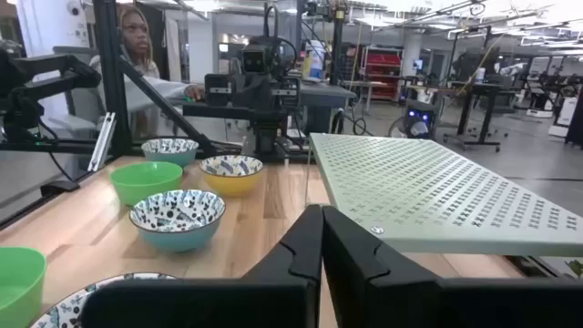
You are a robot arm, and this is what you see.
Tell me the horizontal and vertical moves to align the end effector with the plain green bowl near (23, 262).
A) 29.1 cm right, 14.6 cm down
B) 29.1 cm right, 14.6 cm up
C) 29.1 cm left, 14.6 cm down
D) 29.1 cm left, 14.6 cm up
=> C) 29.1 cm left, 14.6 cm down
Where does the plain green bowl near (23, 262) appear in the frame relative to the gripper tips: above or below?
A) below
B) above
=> A) below
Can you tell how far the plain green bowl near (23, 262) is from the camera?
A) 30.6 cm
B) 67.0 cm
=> A) 30.6 cm
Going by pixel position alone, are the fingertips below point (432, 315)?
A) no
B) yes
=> A) no
